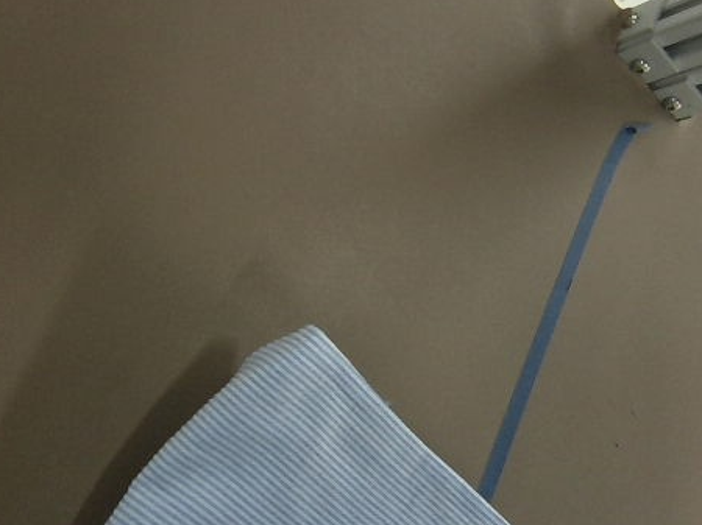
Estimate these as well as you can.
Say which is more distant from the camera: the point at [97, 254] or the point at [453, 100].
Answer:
point at [453, 100]
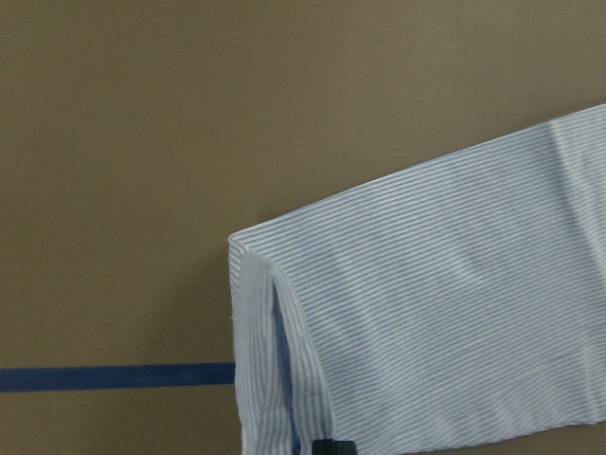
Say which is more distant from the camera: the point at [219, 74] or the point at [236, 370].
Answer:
point at [219, 74]
